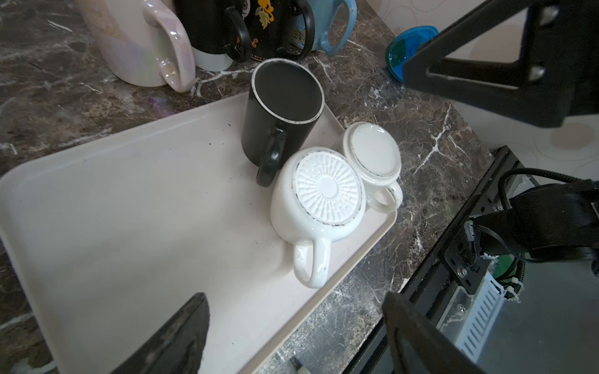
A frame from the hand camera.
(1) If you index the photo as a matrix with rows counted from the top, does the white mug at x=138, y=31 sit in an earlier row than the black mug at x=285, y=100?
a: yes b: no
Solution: a
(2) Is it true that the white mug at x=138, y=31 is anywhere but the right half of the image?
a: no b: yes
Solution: b
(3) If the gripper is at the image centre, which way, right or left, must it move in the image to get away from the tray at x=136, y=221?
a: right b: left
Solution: a
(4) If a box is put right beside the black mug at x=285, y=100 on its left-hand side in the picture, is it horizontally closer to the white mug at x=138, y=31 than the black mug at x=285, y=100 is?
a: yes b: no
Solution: a
